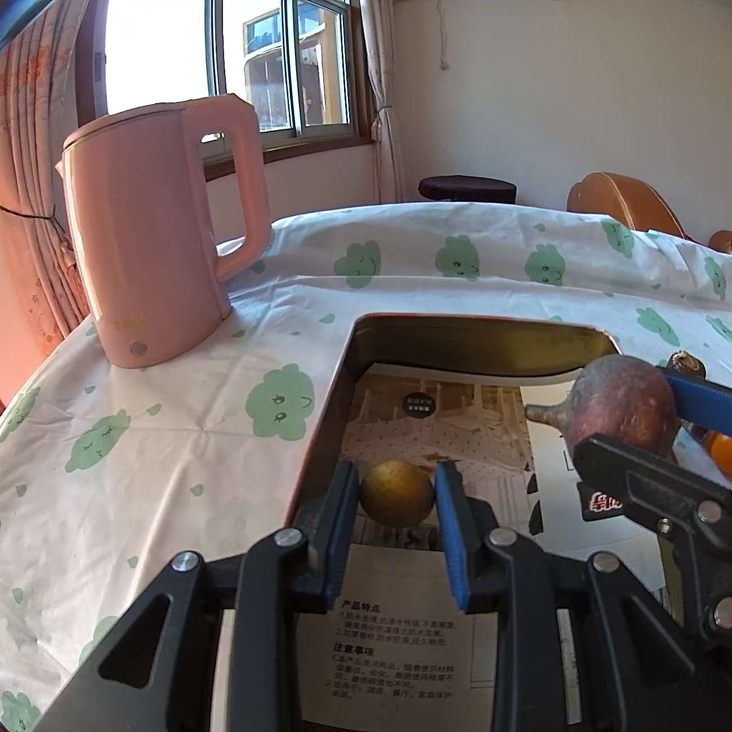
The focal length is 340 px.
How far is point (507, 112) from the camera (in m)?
1.679
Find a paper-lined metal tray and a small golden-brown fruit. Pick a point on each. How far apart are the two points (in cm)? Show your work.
Paper-lined metal tray: at (462, 338), depth: about 19.3 cm
Small golden-brown fruit: at (398, 493), depth: about 11.2 cm
Offset across the image: about 7.3 cm
Depth offset = 19.3 - 11.2 = 8.1 cm
Straight-line distance = sqrt(offset across the image^2 + depth offset^2) = sqrt(7.3^2 + 8.1^2) = 10.9 cm
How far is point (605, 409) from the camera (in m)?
0.094
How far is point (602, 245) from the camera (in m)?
0.316
